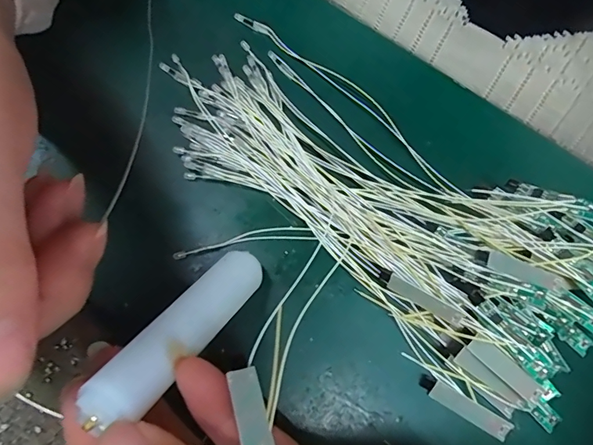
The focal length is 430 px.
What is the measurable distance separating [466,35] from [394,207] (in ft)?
0.334

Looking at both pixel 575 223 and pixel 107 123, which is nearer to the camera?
pixel 575 223

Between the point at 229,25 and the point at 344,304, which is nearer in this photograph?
the point at 344,304

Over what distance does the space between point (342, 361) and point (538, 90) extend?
0.164 meters

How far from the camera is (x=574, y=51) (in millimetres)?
197

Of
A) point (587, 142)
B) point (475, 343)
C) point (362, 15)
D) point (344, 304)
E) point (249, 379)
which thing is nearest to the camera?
point (249, 379)

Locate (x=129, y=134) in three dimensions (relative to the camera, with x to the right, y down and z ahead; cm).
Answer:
(-10.2, -5.4, 26.6)

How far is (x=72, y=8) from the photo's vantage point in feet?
0.746

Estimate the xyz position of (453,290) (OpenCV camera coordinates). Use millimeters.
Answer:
(66, 29, 182)

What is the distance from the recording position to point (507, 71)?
22.1cm

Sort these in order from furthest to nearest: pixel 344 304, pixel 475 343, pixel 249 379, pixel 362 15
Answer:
1. pixel 362 15
2. pixel 344 304
3. pixel 475 343
4. pixel 249 379

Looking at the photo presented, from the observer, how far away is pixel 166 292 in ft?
0.631

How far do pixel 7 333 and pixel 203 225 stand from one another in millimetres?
114

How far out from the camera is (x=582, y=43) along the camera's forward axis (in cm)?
19.3

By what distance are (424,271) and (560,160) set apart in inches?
10.67

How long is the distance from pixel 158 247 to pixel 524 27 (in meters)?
0.202

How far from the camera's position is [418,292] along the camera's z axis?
7.02 inches

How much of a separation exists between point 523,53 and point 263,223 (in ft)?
0.498

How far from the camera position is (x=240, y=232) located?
0.202 metres

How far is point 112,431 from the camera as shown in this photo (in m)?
0.105

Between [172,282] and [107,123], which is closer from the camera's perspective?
[172,282]

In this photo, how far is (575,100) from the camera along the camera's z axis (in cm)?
20.8

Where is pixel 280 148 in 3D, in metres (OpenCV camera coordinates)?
(-0.008, -0.036, 0.211)
